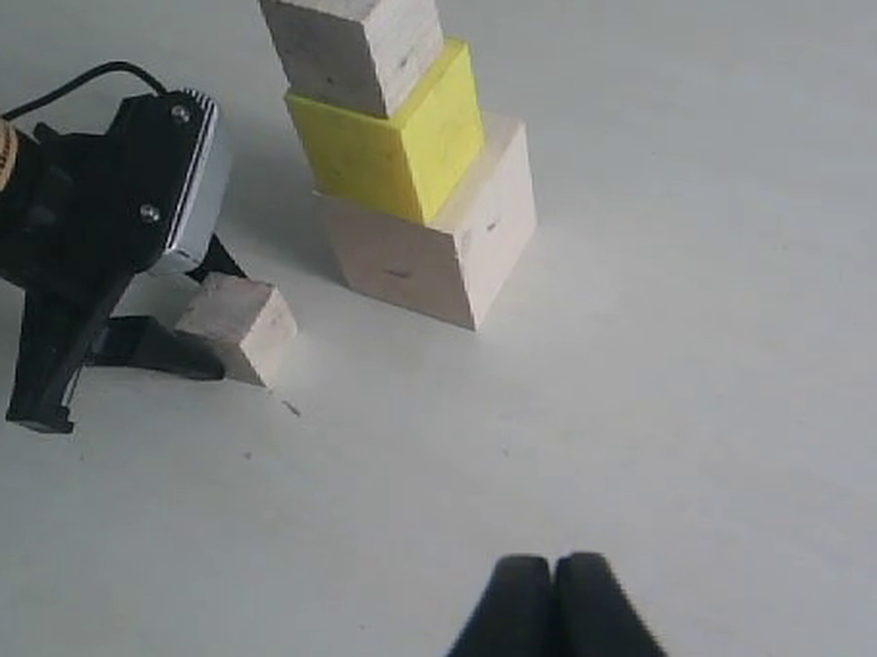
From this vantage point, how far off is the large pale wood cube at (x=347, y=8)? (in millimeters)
~362 millimeters
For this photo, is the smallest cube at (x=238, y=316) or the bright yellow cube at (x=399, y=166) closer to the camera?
the bright yellow cube
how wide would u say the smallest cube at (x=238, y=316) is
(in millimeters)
~53 millimeters
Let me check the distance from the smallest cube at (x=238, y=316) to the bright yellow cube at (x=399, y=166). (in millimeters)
~128 millimeters
